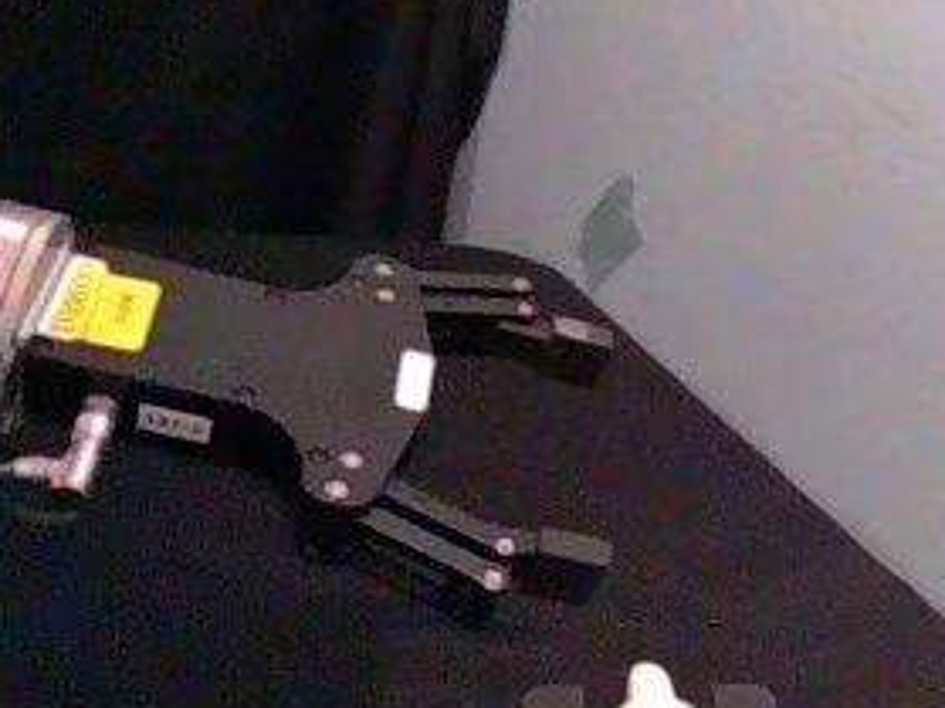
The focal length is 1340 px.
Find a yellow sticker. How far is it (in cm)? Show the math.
Location: (106, 306)
Edges: (60, 294), (150, 324)
Size in the image = sqrt((150 - 60)^2 + (324 - 294)^2) = 95 px
Real size: about 2.3 cm
Distance from the camera = focal length * real size / size in the image = 1340 * 2.3 / 95 = 32.4 cm
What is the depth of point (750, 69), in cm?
70.0
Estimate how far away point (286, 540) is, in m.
0.505
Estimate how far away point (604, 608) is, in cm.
51.0
